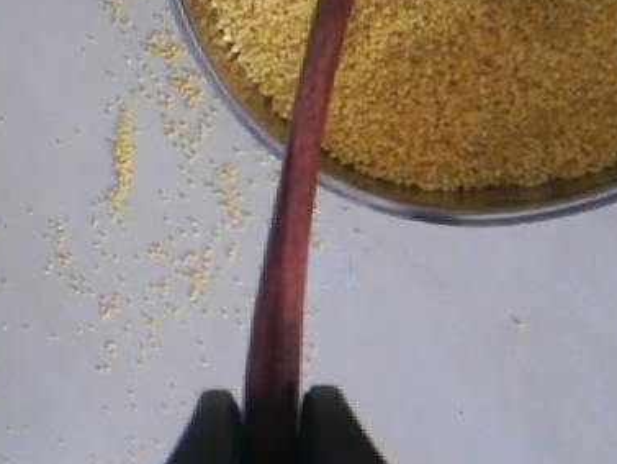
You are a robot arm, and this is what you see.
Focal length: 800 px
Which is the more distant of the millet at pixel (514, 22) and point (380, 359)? Point (380, 359)
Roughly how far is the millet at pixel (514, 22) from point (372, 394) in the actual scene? 12 centimetres
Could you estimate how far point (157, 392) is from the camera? 29 centimetres
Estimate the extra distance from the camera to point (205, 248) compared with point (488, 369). 5 centimetres
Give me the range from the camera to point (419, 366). 23 centimetres
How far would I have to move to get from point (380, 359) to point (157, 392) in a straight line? 9 centimetres
